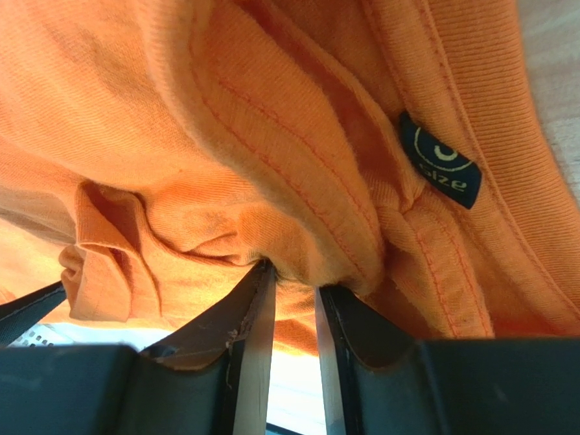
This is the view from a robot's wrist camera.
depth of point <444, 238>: 100 millimeters, roughly.
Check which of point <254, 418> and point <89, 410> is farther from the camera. Point <254, 418>, by depth.
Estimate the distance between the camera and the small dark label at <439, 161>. Roughly 87 millimeters from the viewpoint.
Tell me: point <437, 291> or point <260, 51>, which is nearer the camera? Going with point <260, 51>.
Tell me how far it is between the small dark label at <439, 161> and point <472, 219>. Around 18 millimeters.
